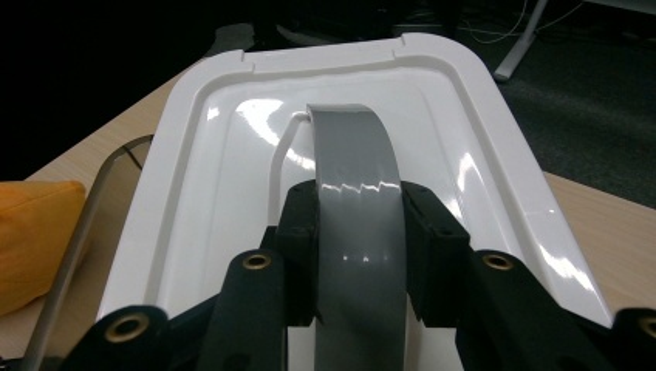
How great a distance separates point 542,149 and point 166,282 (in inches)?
57.94

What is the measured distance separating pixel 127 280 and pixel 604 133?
1.702 metres

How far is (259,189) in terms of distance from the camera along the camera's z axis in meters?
0.153

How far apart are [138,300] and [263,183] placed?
68 mm

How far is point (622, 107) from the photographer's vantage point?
1419 mm

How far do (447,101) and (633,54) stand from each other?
2.156 metres

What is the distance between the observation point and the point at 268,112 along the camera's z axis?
176 millimetres

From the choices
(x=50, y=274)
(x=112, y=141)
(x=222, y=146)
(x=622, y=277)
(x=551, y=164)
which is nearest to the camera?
(x=222, y=146)

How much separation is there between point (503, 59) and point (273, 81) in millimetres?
1812

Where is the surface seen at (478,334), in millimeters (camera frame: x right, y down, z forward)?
(29, 29, 65)

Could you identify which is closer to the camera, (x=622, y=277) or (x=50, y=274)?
(x=50, y=274)

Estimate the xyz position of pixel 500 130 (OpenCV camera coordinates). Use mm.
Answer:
(80, -25, 154)

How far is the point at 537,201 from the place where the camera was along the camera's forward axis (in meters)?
0.122

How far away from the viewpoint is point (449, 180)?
146 mm

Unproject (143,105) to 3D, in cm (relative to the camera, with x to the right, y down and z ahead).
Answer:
(-28.0, -12.1, 50.9)

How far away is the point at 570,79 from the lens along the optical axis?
1550mm

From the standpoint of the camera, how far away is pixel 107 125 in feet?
1.588

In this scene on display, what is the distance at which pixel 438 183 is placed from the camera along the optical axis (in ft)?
0.474

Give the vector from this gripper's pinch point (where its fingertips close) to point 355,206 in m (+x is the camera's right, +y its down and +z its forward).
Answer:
(-0.002, -0.001, -0.026)

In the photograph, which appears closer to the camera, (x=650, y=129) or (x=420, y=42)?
(x=420, y=42)

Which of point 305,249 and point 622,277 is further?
point 622,277

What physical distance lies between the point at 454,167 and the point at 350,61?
3.19 inches

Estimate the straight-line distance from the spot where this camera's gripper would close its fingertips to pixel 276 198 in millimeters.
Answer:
47

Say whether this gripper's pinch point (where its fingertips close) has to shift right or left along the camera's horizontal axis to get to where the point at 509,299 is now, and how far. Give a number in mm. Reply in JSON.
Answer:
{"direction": "right", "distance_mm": 23}

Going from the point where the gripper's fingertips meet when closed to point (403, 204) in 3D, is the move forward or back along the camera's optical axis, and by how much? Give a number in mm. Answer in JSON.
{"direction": "back", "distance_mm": 24}

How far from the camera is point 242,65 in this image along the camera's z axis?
0.609 ft

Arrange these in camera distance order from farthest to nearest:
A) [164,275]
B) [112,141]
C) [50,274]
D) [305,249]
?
[112,141]
[50,274]
[164,275]
[305,249]
